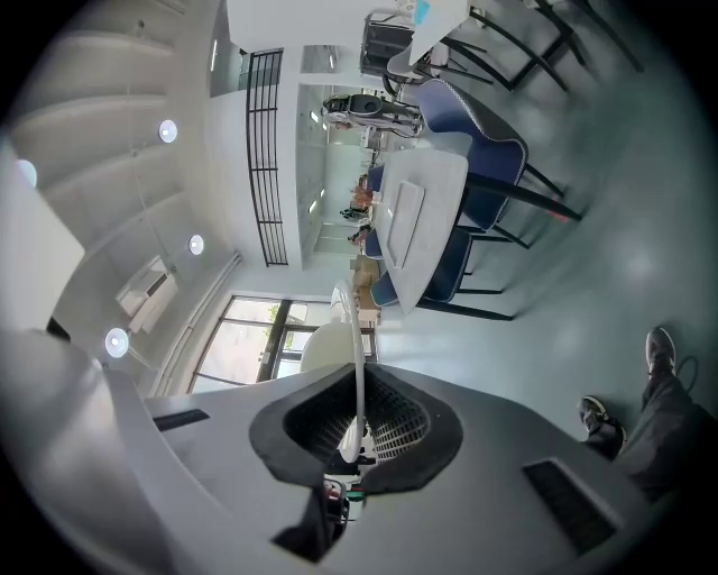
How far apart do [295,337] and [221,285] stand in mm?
2818

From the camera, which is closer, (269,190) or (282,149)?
(282,149)

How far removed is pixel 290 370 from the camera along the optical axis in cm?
338.9

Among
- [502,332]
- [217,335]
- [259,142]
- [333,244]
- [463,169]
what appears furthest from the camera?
[333,244]

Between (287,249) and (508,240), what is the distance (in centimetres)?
533.9

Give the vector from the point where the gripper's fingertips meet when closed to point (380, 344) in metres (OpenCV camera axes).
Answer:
(0.454, 1.356, 3.529)

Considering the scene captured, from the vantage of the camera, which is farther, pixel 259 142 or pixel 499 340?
pixel 259 142

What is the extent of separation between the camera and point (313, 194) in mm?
5460

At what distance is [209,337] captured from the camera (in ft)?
11.217

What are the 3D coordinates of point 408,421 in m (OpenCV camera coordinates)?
(0.022, 0.065, 0.064)

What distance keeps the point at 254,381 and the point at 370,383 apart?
431.6cm

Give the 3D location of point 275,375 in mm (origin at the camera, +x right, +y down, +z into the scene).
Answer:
(-1864, 2070, 3205)

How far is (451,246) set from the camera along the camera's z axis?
842 mm

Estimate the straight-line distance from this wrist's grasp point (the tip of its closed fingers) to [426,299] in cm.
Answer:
65.5

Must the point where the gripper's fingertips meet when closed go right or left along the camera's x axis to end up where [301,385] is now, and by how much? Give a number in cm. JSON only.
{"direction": "left", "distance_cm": 2.2}

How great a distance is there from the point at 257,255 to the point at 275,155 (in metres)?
3.147

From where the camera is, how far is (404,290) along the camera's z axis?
0.734 metres

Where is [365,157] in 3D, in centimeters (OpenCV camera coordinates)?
(16.6, -468.3, 564.4)

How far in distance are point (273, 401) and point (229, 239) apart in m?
6.373

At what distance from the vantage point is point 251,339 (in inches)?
146.45

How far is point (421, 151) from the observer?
577 millimetres

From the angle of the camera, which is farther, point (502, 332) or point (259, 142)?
point (259, 142)

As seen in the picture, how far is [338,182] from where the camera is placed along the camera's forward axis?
20.376 ft

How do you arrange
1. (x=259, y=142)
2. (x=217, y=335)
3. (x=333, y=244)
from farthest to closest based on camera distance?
(x=333, y=244) > (x=217, y=335) > (x=259, y=142)

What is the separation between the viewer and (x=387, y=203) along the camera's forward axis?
1.094m

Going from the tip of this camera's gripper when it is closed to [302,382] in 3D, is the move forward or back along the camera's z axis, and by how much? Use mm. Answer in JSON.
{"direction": "back", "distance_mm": 29}

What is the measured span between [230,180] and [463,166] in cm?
547.3
